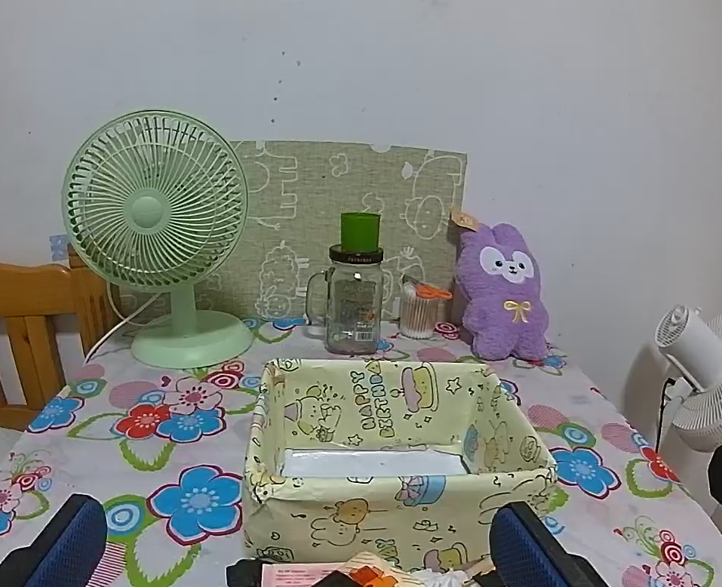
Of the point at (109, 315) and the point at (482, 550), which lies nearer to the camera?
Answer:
The point at (482, 550)
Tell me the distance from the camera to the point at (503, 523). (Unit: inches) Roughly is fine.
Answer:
4 inches
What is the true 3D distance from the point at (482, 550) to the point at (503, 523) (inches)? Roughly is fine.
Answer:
8 inches
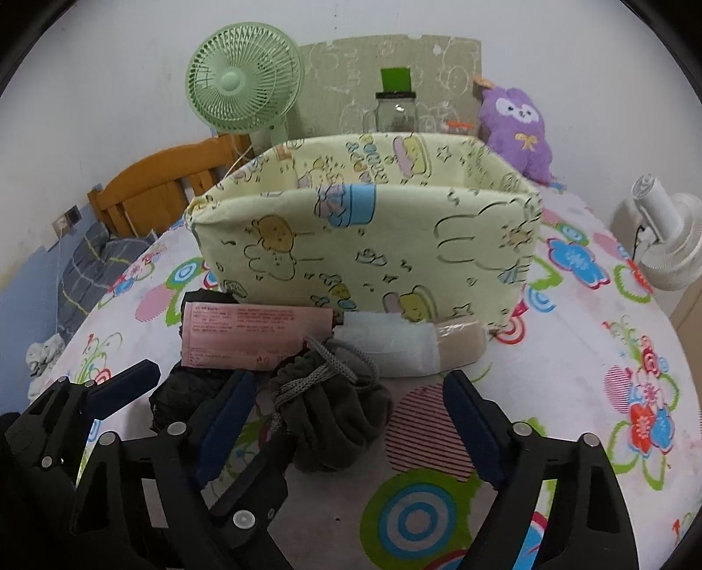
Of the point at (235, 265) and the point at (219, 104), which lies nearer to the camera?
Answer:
The point at (235, 265)
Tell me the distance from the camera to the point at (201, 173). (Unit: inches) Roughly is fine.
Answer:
25 inches
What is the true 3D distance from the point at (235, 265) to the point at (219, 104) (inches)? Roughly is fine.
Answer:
15 inches
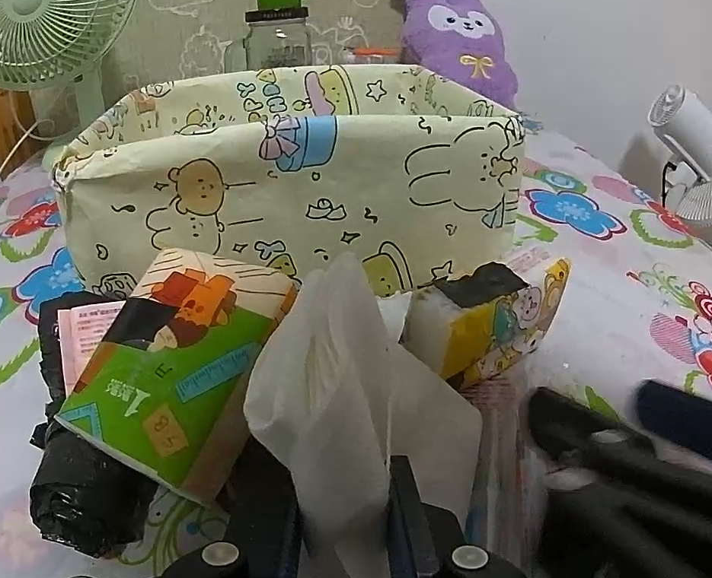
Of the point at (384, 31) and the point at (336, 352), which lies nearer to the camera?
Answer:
The point at (336, 352)
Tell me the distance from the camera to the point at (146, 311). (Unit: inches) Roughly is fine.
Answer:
5 inches
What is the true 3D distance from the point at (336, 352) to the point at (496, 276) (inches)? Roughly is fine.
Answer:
4 inches
